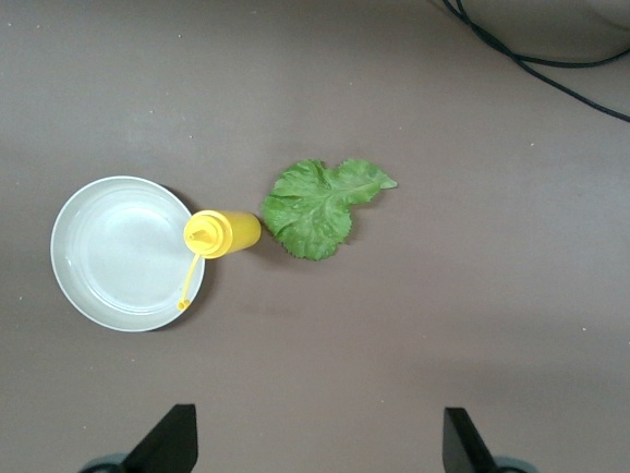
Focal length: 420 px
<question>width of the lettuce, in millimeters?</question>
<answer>144 mm, roughly.</answer>
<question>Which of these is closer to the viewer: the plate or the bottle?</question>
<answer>It looks like the bottle is nearer.</answer>
